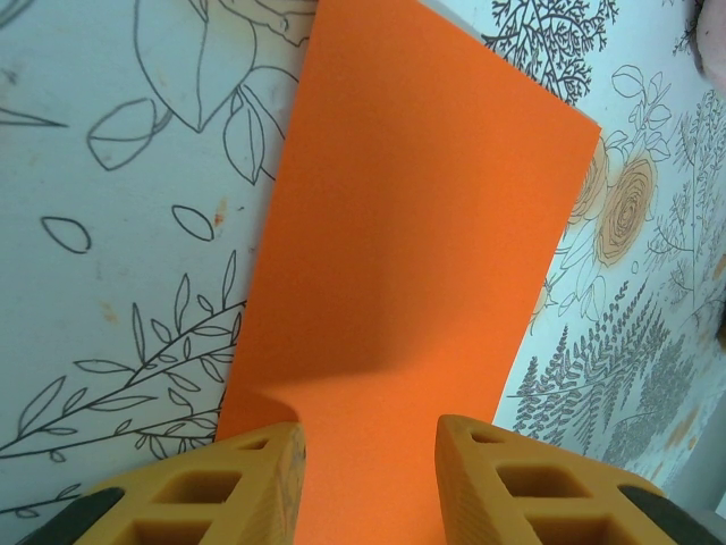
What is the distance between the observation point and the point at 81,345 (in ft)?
0.20

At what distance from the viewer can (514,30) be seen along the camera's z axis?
0.09 m

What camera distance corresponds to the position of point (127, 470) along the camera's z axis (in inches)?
2.81

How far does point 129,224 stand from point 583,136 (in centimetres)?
11.5

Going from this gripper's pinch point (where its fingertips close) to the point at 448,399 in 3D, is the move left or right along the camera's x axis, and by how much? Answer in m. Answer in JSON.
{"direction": "right", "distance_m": 0.023}

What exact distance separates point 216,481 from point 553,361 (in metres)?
0.13

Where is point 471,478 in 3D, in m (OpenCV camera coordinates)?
(0.017, 0.031, 0.067)

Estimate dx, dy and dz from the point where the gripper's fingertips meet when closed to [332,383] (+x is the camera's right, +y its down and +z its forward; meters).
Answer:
(-0.007, -0.012, 0.000)

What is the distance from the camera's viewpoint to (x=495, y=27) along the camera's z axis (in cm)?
8.8

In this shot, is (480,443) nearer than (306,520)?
Yes

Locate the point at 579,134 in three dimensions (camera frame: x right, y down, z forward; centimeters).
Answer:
(5.9, -3.7, 11.9)

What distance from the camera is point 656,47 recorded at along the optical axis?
0.425 ft

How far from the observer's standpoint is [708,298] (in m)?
0.28

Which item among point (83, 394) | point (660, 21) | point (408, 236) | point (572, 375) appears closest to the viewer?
point (83, 394)

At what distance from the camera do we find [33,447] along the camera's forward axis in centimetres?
6.2

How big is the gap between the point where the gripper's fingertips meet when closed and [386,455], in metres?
0.03

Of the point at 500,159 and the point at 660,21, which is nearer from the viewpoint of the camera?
the point at 500,159

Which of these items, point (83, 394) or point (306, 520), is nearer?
point (83, 394)

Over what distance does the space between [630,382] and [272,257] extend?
23.5 cm

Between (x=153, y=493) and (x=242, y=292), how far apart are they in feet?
0.10

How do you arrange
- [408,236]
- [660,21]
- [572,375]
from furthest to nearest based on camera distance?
[572,375]
[660,21]
[408,236]

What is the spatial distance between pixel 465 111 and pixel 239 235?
0.05m

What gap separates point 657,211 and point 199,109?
0.18 metres

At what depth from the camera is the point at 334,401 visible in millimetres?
95

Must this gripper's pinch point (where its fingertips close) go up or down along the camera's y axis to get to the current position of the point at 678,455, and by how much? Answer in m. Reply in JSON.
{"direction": "down", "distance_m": 0.148}

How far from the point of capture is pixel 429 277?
10.0 cm

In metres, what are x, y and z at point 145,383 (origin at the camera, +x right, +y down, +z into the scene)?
(-0.033, 0.017, 0.069)
